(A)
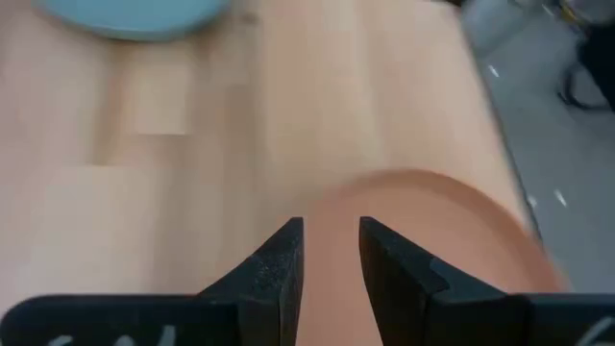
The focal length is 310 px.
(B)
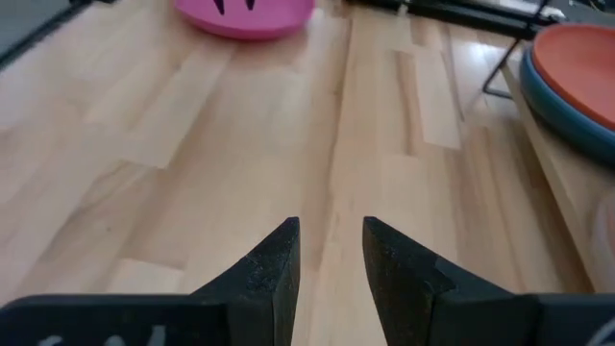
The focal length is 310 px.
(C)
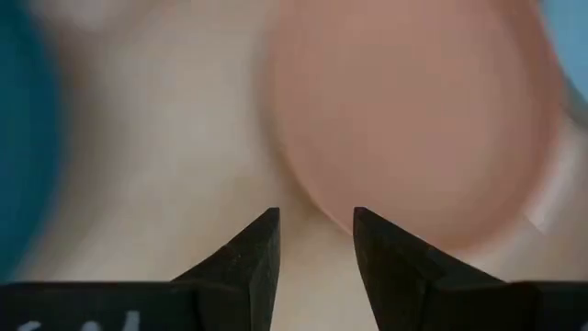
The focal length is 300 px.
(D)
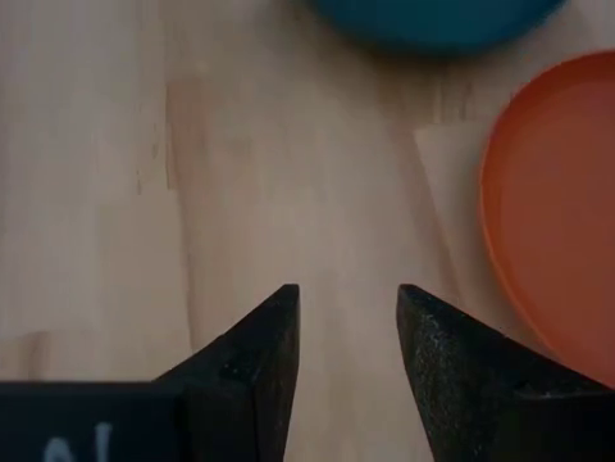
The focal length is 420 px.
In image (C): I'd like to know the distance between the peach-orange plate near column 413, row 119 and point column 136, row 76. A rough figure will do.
15 centimeters

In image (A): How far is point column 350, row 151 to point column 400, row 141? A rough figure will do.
4 centimeters

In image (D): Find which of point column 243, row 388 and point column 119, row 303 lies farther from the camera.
point column 119, row 303

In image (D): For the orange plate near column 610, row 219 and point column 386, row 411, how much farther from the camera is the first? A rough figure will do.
3 centimeters

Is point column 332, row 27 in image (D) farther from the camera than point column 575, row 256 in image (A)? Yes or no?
no

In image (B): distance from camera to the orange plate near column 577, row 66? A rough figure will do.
31 centimeters

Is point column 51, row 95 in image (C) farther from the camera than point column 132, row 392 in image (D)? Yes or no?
yes

